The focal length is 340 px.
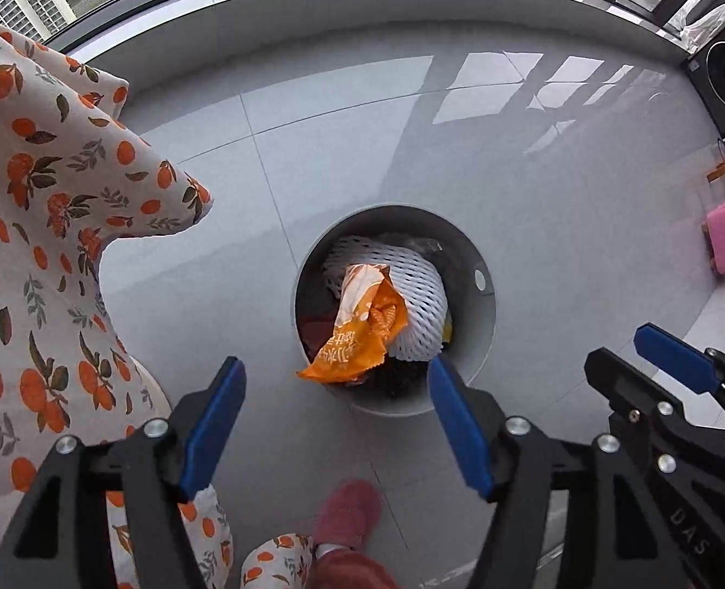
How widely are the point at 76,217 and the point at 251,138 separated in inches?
18.77

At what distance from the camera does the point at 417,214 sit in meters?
0.353

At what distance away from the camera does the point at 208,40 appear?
560 millimetres

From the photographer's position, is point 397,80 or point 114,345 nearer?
point 114,345

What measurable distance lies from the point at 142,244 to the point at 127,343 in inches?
8.06

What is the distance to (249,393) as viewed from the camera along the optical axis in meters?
0.558

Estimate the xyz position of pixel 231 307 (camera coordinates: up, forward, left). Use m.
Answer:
(-0.025, 0.573, 0.237)

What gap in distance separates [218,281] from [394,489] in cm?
52.2

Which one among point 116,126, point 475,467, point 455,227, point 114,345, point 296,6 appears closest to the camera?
point 475,467

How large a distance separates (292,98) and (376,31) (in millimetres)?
348

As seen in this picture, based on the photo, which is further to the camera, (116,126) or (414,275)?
(414,275)

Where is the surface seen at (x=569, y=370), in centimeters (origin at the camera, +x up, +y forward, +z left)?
(-18.0, 65.3, -48.1)

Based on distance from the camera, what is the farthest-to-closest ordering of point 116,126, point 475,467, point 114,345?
point 114,345 → point 116,126 → point 475,467

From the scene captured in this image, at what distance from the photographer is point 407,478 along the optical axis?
1.898 ft

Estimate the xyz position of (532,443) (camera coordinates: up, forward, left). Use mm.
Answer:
(-38, 71, -43)

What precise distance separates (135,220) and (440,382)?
309mm

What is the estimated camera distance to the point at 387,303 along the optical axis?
0.954 feet

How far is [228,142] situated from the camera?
2.013ft

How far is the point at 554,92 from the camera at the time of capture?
0.773m

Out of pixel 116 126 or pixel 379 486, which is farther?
pixel 379 486

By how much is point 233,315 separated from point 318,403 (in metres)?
0.220

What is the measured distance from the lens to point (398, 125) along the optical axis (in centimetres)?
66.8

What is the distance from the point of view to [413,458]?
58.5cm
